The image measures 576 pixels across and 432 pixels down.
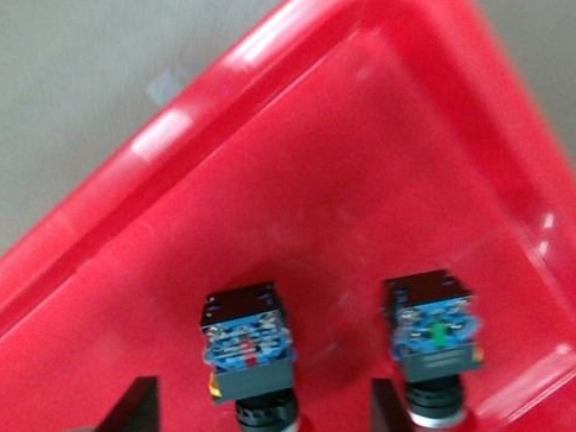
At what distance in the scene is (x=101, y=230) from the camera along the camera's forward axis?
7.35 inches

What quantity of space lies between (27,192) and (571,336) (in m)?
0.273

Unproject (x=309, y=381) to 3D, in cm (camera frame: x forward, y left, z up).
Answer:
(23.1, -1.1, -8.4)

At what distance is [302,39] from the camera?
16.1 cm

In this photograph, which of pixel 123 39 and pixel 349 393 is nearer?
pixel 123 39

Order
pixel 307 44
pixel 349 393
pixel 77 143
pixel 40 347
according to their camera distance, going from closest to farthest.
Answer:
1. pixel 307 44
2. pixel 77 143
3. pixel 40 347
4. pixel 349 393

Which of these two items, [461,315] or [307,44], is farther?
[461,315]

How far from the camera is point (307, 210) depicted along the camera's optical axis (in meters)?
0.205

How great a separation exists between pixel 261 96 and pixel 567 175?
0.414ft

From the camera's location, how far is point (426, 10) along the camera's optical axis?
0.524 feet

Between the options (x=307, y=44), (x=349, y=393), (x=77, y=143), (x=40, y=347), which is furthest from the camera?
(x=349, y=393)

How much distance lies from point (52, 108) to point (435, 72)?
0.153 meters

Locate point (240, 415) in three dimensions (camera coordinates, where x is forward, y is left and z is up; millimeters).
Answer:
(201, 21, -88)

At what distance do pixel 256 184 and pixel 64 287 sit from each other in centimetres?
9.7

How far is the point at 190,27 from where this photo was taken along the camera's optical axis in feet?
0.590

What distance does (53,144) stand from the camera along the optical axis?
18.7cm

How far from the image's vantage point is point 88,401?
221 mm

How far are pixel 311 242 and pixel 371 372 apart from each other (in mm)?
79

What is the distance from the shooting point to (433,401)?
0.203 meters

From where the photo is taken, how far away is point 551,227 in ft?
0.653

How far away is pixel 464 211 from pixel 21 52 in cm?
19.7

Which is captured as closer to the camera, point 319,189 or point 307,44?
point 307,44

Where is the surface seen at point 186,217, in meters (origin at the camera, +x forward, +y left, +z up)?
(0.200, 0.044, -0.001)
